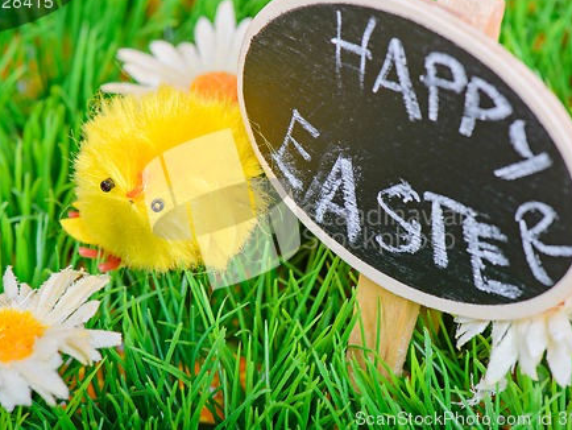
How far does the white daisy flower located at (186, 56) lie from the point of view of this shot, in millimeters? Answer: 328 millimeters
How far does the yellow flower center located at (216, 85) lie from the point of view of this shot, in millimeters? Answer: 304 millimeters
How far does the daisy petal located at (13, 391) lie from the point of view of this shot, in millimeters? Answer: 251 millimeters
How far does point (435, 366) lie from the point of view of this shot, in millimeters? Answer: 278 millimeters
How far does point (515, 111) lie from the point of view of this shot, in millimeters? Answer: 234 millimeters
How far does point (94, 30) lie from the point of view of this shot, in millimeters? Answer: 358 millimeters
